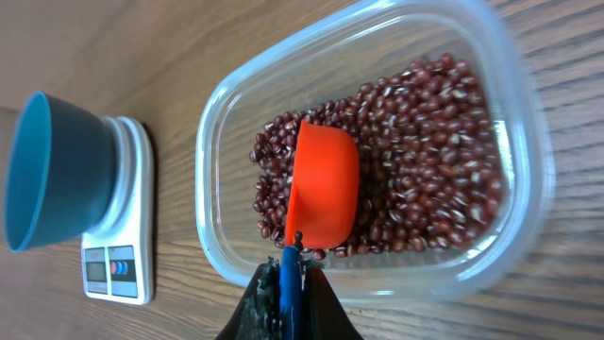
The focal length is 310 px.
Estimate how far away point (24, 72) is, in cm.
70.3
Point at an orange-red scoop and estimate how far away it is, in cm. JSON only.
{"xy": [322, 209], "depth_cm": 13.8}
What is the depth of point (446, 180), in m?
0.136
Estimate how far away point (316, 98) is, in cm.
22.7
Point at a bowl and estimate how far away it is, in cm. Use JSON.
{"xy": [357, 47], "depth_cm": 20.9}
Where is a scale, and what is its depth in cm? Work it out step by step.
Pixel: (116, 241)
Opposite edges: (117, 118), (117, 301)
Apparent size = 301 - 118 = 183 px
Physical size: about 21.1 cm
Depth = focal length * physical size / apparent size = 310 * 21.1 / 183 = 35.7 cm
